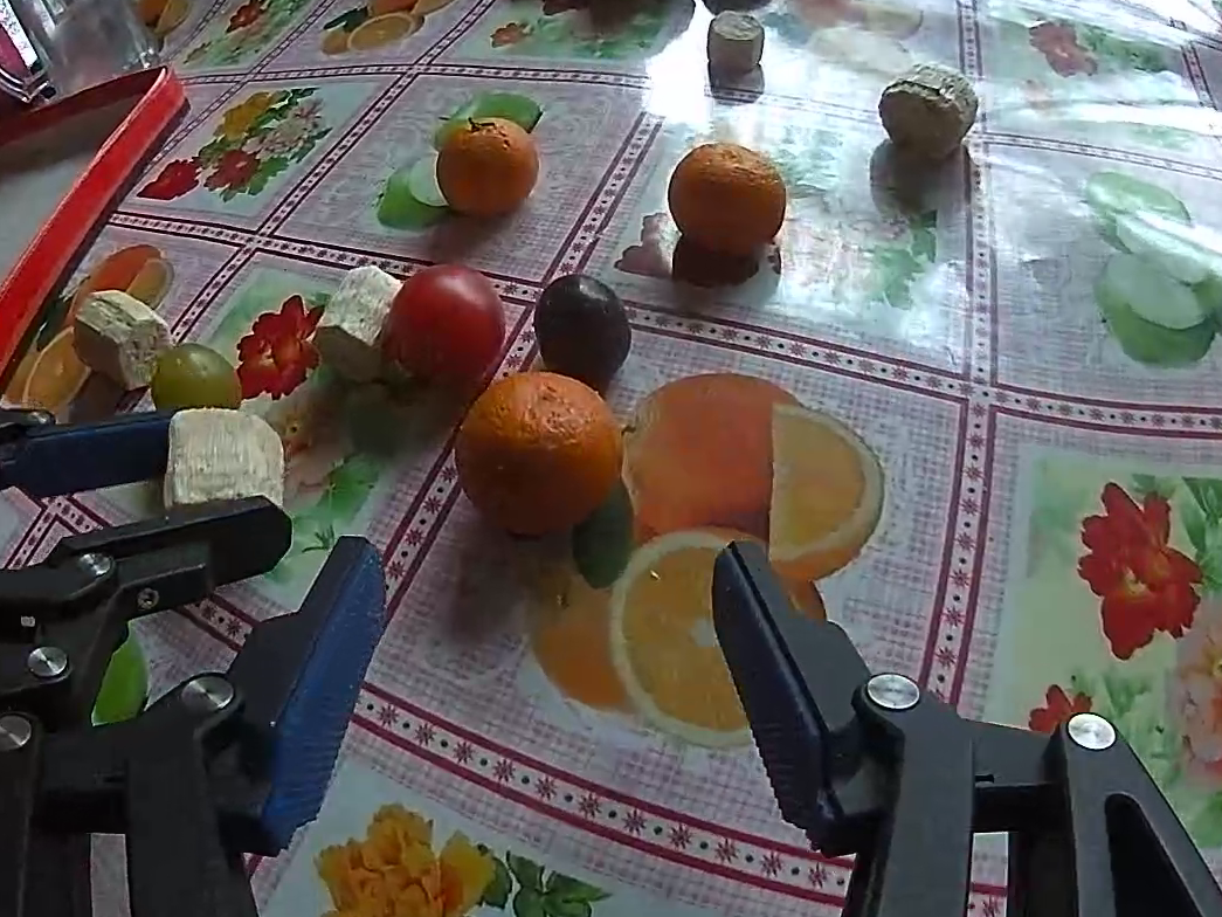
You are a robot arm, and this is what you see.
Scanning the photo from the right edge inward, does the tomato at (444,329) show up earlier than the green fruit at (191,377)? Yes
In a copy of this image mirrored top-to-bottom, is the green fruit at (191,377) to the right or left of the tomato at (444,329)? Left
